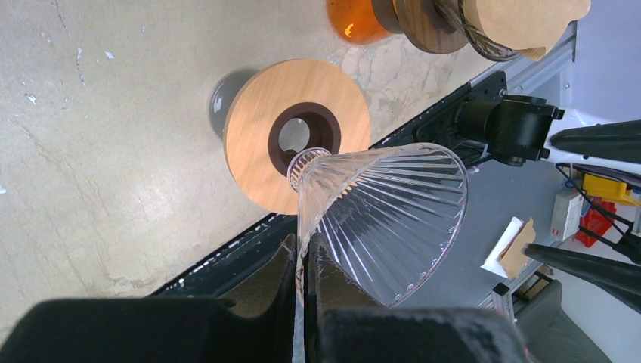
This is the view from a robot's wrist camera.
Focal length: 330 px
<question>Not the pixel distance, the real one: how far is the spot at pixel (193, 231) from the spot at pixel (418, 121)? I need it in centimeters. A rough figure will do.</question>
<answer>I'd say 34 cm.</answer>
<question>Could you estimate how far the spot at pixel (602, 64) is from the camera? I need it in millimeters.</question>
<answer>It's roughly 579 mm from the lens.</answer>
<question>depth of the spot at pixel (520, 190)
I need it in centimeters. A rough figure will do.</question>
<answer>Approximately 67 cm.</answer>
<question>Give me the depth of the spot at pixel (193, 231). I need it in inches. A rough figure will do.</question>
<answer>Depth: 15 in.</answer>
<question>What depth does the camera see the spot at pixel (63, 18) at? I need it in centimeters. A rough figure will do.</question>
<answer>Looks like 26 cm.</answer>
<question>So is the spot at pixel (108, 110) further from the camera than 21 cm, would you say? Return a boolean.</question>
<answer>True</answer>
